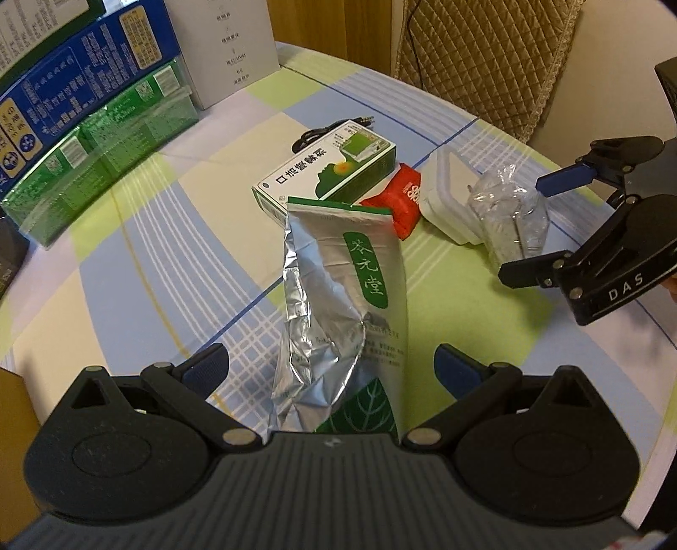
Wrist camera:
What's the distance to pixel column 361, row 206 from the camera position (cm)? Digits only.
23.5
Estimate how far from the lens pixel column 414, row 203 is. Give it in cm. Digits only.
23.7
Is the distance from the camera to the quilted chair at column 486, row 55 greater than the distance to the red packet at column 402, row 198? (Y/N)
Y
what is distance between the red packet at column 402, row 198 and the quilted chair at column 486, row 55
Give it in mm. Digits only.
605
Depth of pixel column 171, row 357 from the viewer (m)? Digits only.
0.207
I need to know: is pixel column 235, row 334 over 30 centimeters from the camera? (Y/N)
N
